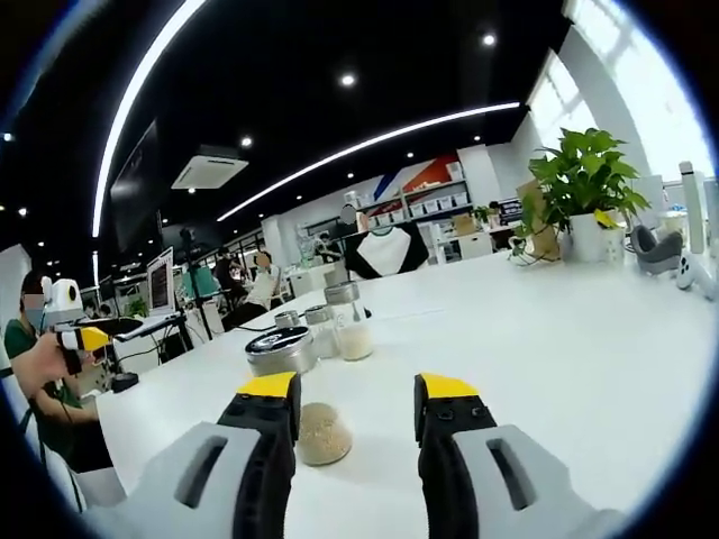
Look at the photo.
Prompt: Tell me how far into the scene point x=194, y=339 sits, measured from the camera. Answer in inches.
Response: ~67.4 in

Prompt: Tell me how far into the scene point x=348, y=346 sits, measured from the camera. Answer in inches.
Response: ~14.0 in

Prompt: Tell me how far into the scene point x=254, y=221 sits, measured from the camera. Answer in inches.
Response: ~214.3 in

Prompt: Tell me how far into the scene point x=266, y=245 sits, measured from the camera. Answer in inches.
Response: ~212.1 in

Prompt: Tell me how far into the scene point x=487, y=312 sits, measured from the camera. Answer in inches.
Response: ~15.1 in

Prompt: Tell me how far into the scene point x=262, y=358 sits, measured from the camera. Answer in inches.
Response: ~5.6 in

